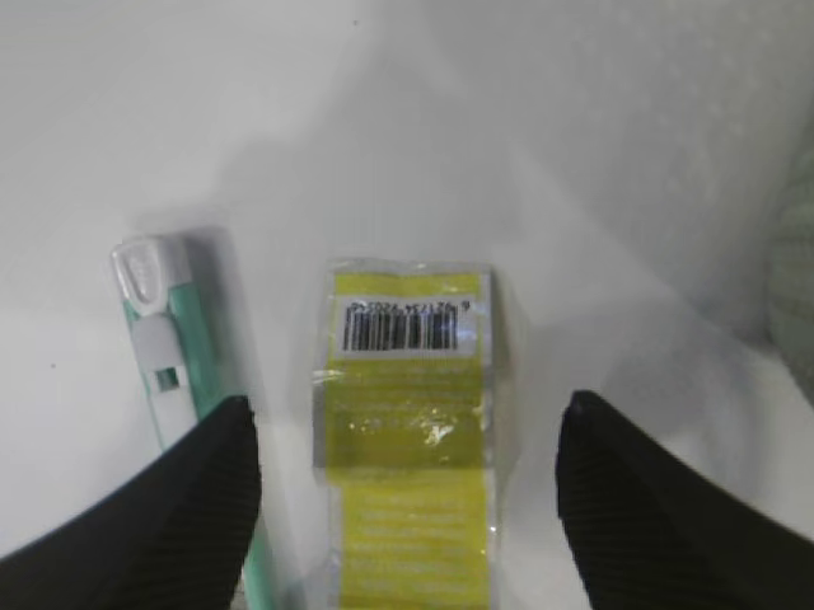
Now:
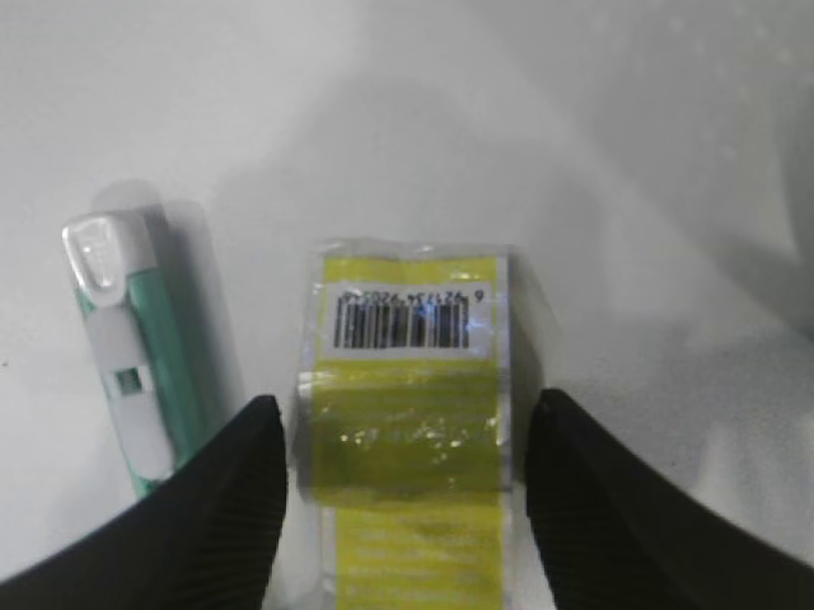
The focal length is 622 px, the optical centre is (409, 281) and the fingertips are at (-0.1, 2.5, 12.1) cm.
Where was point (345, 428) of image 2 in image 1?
[352, 418]
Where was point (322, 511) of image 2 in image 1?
[331, 492]
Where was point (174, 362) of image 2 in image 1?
[205, 363]
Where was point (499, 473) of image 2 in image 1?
[483, 454]
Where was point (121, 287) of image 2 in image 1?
[162, 299]
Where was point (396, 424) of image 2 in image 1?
[396, 414]
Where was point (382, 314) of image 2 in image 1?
[384, 321]
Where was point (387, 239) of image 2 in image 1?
[388, 258]
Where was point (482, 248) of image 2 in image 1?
[468, 266]
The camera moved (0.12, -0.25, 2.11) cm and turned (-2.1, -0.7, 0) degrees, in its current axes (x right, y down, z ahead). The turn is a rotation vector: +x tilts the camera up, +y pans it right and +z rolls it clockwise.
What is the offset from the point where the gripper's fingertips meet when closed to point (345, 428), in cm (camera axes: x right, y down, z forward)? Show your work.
In image 1: (352, 418)
Lens distortion: small
Corrected for the turn = (352, 418) rotated by (2.1, 0.7, 0) degrees = (360, 394)
Parallax in y = 394 − 428 = -34 px
Pixels from centre = 394 − 281 = 113 px
Depth = (focal length × move down − pixels from centre × move ahead) ÷ parallax = (622 × (-0.25) − 113 × 2.11) ÷ (-34) = (-155.5 − 238.43) ÷ (-34) = -393.93 ÷ (-34) = 11.6 cm
Right of the camera = (x − centre x) × depth ÷ focal length = (345 − 409) × 11.6 ÷ 622 = -1.2 cm
Down from the camera = (y − centre y) × depth ÷ focal length = (428 − 281) × 11.6 ÷ 622 = 2.7 cm
From the fingertips = (right, down, depth) − fingertips = (-1.2, 2.7, 11.6) − (-0.1, 2.5, 12.1) = (-1.1, 0.2, -0.5) cm
Between the fingers? yes
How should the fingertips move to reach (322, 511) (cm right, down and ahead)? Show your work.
In image 1: (331, 492)
Lens distortion: small
Corrected for the turn = (331, 492) rotated by (2.1, 0.7, 0) degrees = (340, 467)
Parallax in y = 467 − 511 = -44 px
Pixels from centre = 467 − 281 = 186 px
Depth = (focal length × move down − pixels from centre × move ahead) ÷ parallax = (622 × (-0.25) − 186 × 2.11) ÷ (-44) = (-155.5 − 392.46) ÷ (-44) = -547.96 ÷ (-44) = 12.5 cm
Right of the camera = (x − centre x) × depth ÷ focal length = (322 − 409) × 12.5 ÷ 622 = -1.7 cm
Down from the camera = (y − centre y) × depth ÷ focal length = (511 − 281) × 12.5 ÷ 622 = 4.6 cm
From the fingertips = (right, down, depth) − fingertips = (-1.7, 4.6, 12.5) − (-0.1, 2.5, 12.1) = (-1.6, 2.1, 0.4) cm
Between the fingers? no
